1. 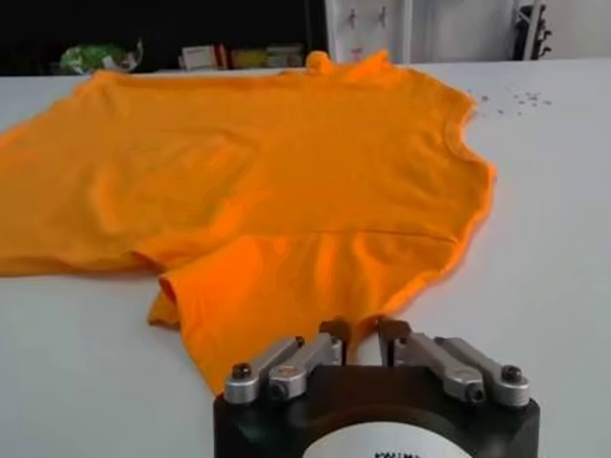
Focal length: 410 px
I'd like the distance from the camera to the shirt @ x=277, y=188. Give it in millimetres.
365 mm

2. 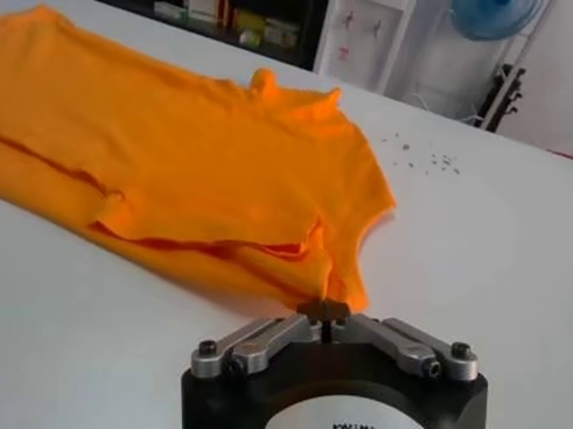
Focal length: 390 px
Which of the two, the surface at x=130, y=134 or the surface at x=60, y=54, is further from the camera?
the surface at x=60, y=54

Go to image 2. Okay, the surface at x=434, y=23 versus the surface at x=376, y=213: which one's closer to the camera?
the surface at x=376, y=213

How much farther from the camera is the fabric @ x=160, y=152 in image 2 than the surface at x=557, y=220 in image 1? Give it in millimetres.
96 mm

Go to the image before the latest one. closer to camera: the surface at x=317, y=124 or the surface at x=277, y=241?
the surface at x=277, y=241

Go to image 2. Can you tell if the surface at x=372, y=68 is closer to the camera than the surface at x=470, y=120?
yep

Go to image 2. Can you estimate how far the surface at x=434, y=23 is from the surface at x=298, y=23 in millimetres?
591 mm

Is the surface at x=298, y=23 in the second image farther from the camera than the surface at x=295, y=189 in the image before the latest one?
yep

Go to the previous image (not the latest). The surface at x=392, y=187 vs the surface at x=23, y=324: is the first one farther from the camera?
yep

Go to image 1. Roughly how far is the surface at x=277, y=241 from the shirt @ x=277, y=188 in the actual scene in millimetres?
79 mm

